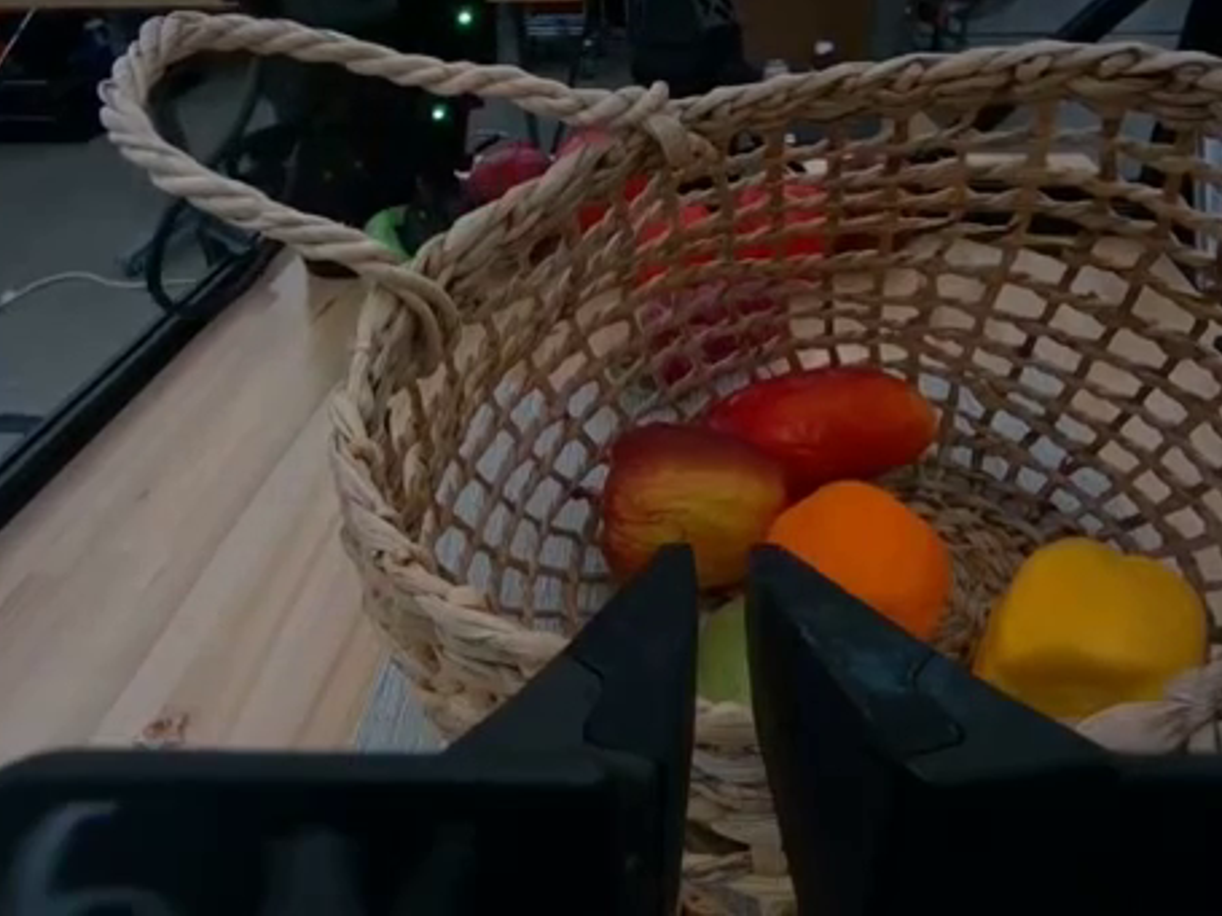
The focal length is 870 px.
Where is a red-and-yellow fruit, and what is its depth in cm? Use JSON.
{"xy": [691, 490], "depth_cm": 30.3}
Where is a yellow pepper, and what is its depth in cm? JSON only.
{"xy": [1097, 624], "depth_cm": 28.9}
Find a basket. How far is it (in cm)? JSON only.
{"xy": [1150, 272], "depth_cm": 31.7}
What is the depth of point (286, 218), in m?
0.233
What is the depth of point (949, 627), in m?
0.346
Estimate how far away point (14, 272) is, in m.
3.040
